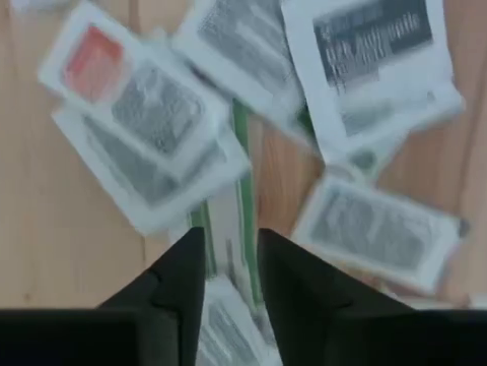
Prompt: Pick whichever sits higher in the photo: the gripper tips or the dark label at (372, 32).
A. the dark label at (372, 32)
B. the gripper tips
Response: A

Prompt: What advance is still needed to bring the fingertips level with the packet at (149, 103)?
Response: 2.2 centimeters.

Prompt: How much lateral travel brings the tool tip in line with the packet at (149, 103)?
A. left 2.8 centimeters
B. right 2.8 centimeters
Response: A

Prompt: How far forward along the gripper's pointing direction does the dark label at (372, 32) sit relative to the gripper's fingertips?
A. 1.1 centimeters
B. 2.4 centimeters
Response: B

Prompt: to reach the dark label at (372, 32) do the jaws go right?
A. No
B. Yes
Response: B

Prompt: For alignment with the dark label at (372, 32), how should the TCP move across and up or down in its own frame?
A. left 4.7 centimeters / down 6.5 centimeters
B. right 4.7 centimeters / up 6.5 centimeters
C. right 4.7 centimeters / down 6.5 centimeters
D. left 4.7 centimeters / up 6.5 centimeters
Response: B

